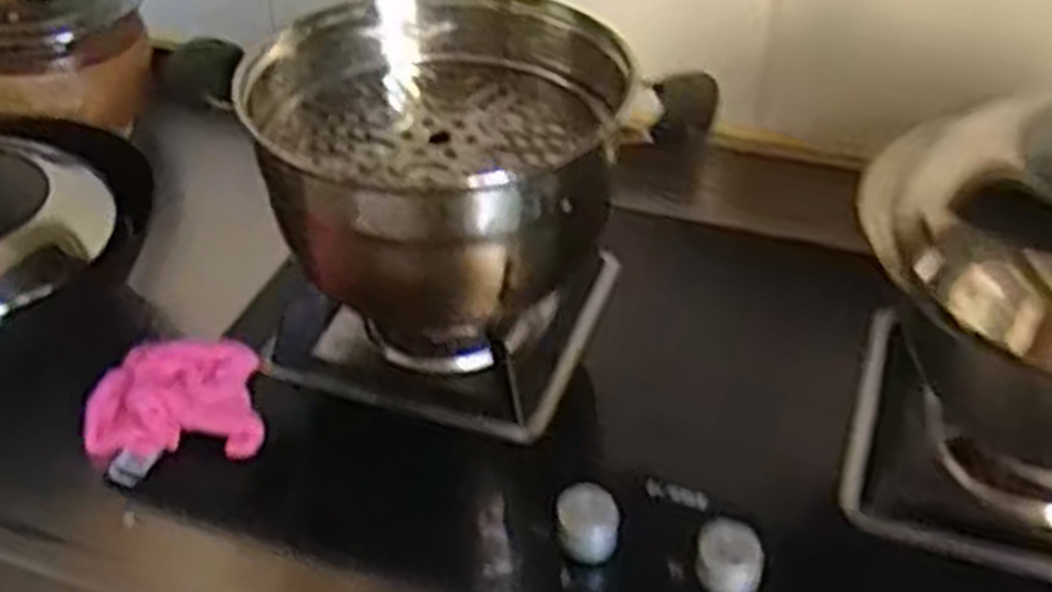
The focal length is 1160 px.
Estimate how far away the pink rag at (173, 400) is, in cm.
86.2
